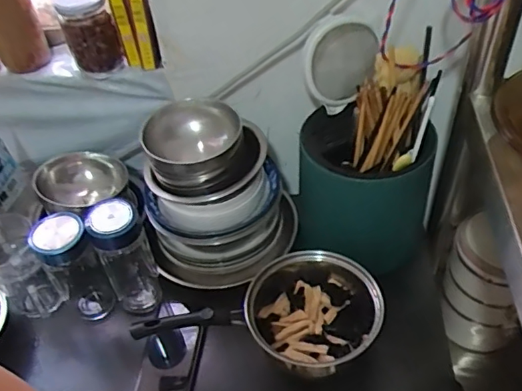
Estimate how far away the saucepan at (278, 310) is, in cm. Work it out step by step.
Opposite edges: (131, 333), (383, 301)
Physical span ≈ 33.7 cm
Span in pixels = √((383 - 131)² + (333 - 301)²) = 254 px
Focal length ≈ 530 px
Distance = focal length · physical span / span in pixels = 530 · 33.7 / 254 = 70.3 cm
